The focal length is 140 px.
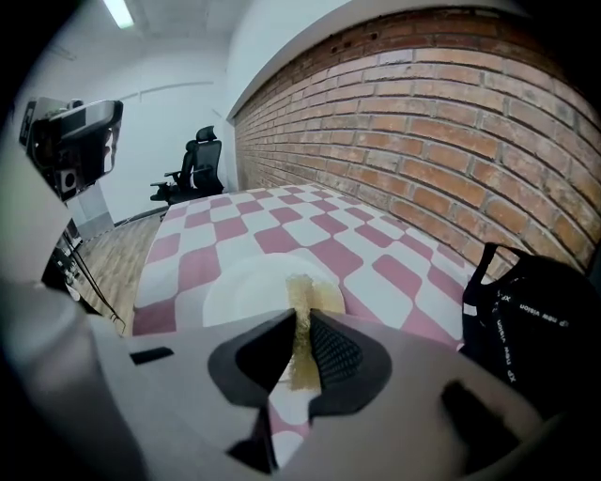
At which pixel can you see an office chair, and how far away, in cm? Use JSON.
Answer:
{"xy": [198, 161], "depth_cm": 139.8}

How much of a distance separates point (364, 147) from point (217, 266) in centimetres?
53.8

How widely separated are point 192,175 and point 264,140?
4.391 feet

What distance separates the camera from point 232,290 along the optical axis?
159 millimetres

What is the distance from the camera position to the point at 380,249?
0.857 ft

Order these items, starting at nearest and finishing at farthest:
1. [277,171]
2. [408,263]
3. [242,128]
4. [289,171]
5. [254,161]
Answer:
1. [408,263]
2. [289,171]
3. [277,171]
4. [254,161]
5. [242,128]

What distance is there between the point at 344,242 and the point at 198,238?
0.957 ft

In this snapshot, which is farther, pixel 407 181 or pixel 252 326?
pixel 407 181

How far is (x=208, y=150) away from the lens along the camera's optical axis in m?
1.35

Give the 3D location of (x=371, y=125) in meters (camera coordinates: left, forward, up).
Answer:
(-0.221, 0.356, 0.376)

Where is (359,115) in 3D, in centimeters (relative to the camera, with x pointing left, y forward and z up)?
(-19.4, 37.3, 43.7)

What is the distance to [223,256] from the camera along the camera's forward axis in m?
0.21

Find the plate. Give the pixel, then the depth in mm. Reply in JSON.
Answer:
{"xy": [246, 287], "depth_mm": 168}

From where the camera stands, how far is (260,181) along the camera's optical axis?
4.463 feet

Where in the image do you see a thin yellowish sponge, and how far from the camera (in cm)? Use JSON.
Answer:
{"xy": [302, 294], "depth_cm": 11.6}

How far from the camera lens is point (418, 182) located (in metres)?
0.31

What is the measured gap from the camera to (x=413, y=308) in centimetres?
15.5

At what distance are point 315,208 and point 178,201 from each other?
1794mm

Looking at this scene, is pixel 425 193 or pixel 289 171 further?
pixel 289 171

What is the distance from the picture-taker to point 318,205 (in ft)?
1.40
